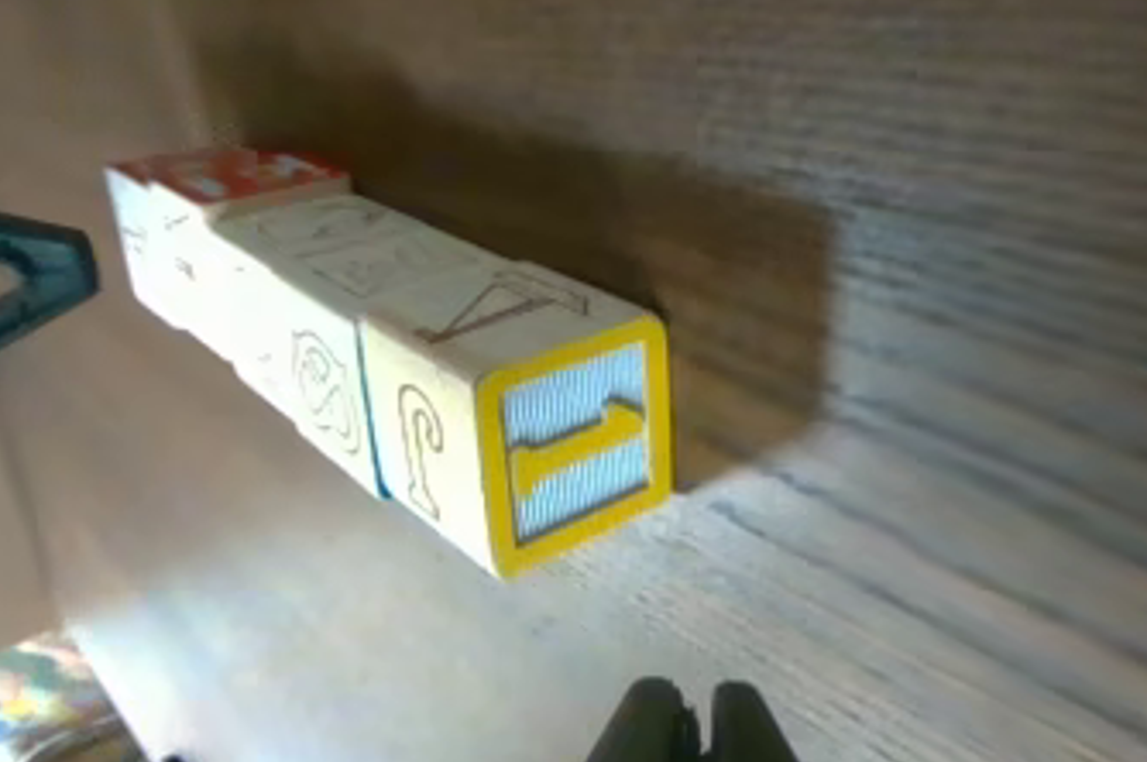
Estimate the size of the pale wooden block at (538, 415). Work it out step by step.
Actual size ≈ 4.1 cm
Opposite edges: (376, 437), (668, 398)
Size in the image = sqrt((668 - 376)^2 + (437 - 398)^2) = 295 px
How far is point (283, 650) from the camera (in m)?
0.357
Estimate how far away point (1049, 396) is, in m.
0.108
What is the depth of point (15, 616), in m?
0.860
